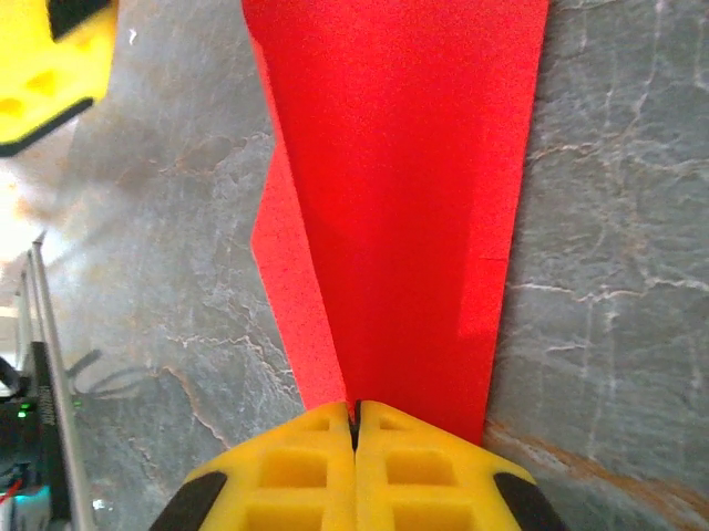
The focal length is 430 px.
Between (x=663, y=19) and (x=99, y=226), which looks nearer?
(x=663, y=19)

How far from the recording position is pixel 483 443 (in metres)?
0.084

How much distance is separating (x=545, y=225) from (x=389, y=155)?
4.0 cm

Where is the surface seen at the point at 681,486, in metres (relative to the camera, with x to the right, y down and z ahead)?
(0.046, 0.032, 0.062)

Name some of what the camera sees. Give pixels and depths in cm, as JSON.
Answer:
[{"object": "red folds", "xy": [399, 199], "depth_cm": 10.1}]

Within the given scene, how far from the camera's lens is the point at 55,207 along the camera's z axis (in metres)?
0.468

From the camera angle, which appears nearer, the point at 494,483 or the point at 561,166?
the point at 494,483

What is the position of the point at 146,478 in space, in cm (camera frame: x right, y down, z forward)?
(-9.3, 9.5, 18.8)

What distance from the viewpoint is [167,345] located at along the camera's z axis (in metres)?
0.196

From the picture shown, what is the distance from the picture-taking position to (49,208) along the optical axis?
49.6cm

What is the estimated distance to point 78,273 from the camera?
13.54 inches

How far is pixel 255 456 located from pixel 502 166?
0.233 ft

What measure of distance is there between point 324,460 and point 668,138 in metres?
0.077

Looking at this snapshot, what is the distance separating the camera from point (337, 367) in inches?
4.57

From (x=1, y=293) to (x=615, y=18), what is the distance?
68.2cm

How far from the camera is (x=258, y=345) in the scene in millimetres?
144

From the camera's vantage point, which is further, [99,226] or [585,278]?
[99,226]

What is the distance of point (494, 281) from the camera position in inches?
3.40
